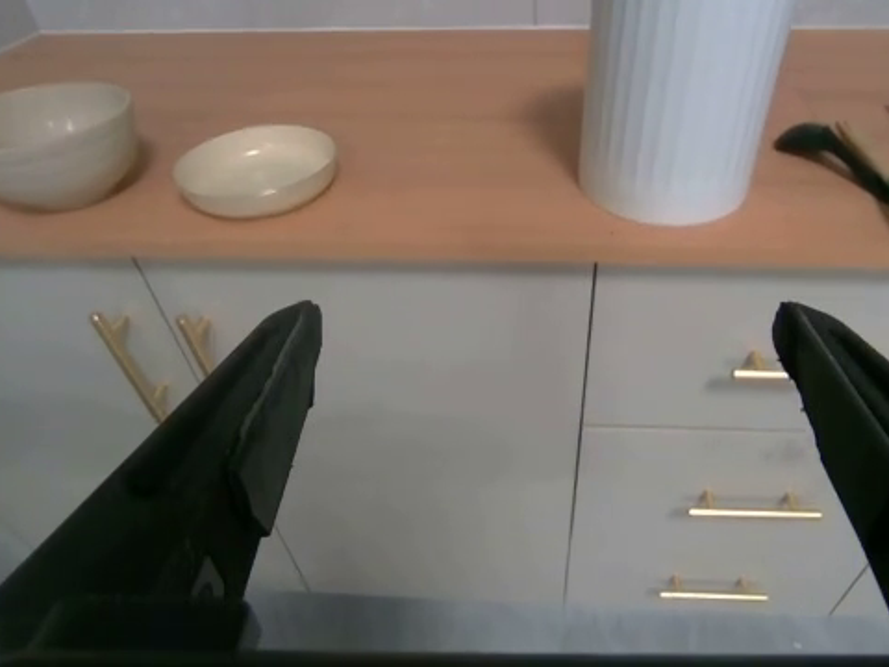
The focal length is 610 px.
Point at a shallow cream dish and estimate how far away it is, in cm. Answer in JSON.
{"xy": [260, 169], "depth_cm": 54.2}
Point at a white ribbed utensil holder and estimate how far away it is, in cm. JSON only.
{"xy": [684, 58], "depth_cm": 38.4}
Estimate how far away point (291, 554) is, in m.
0.86
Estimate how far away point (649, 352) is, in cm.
53.5
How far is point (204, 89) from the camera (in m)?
0.71
